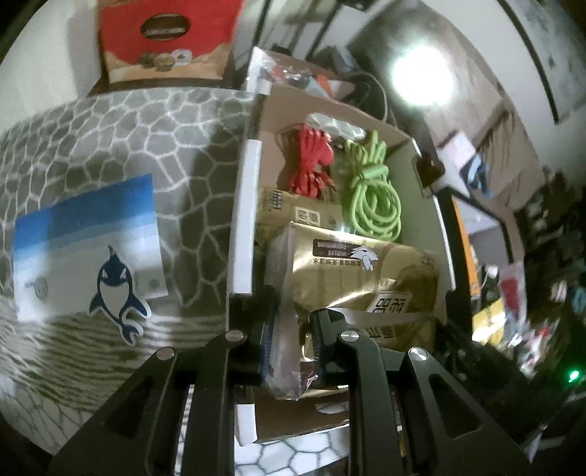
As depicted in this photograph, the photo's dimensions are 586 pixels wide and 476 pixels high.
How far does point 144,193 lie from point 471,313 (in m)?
0.34

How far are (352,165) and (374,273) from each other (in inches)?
5.31

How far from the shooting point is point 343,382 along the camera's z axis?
6.6 cm

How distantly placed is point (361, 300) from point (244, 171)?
9.3 centimetres

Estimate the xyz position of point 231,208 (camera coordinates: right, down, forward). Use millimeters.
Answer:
(-48, -23, 177)

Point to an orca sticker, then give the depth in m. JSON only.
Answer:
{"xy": [116, 290], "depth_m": 0.121}

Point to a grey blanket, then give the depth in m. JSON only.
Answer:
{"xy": [110, 139], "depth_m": 0.151}

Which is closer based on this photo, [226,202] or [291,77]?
[226,202]

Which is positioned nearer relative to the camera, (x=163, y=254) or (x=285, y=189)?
(x=163, y=254)

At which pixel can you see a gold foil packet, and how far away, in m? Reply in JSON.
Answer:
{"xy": [359, 278], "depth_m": 0.111}

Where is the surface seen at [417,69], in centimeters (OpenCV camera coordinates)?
(31.8, -41.9, 38.2)

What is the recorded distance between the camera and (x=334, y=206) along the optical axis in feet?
0.60

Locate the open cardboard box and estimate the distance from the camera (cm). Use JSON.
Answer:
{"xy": [244, 220], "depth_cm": 10.9}

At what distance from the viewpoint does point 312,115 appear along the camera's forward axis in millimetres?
196

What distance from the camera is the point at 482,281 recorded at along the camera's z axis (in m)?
0.27

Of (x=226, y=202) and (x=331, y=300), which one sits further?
(x=226, y=202)

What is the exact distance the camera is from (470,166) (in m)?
0.73

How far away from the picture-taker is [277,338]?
3.90 inches

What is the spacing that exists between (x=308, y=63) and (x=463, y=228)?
60.5cm

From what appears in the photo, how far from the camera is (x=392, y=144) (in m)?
0.23

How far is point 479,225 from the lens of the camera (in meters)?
0.35
